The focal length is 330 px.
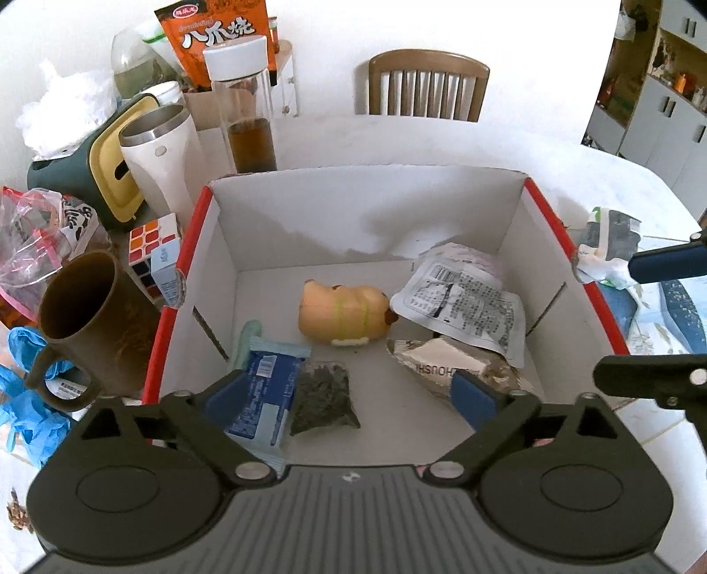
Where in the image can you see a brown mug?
[84,322]

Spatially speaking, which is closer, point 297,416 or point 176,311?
point 176,311

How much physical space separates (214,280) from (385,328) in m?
0.141

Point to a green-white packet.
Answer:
[606,247]

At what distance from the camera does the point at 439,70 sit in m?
0.912

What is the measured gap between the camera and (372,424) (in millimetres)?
233

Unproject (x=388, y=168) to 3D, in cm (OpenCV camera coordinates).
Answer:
(3.0, -10.0, 24.7)

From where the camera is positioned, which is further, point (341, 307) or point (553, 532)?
point (341, 307)

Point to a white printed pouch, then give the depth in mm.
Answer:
[469, 300], 243 mm

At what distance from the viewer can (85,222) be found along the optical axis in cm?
23.9

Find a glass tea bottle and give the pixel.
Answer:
(245,106)

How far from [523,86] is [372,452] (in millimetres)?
1379

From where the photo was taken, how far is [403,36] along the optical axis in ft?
2.836

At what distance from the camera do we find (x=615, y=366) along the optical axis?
94mm

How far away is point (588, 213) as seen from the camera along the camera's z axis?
402mm

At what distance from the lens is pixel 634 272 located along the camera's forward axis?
0.131 m

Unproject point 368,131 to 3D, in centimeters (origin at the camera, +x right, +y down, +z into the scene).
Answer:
(3.0, -27.2, 50.7)

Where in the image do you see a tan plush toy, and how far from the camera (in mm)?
[343, 316], 242 mm

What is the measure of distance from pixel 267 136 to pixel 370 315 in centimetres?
25.5

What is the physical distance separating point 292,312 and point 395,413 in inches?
4.98

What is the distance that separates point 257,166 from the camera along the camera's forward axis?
0.371 meters

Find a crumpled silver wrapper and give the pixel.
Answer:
(446, 362)

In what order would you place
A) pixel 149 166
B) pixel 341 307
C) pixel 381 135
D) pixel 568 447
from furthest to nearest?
pixel 381 135
pixel 149 166
pixel 341 307
pixel 568 447
